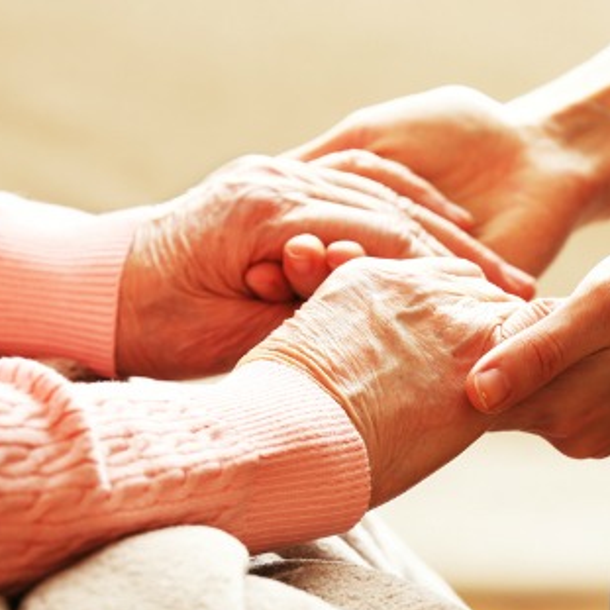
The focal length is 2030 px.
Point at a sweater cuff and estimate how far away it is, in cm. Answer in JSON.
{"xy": [295, 457], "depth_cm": 87.9}
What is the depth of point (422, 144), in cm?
119.1
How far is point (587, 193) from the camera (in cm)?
122.1
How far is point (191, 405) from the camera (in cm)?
86.7
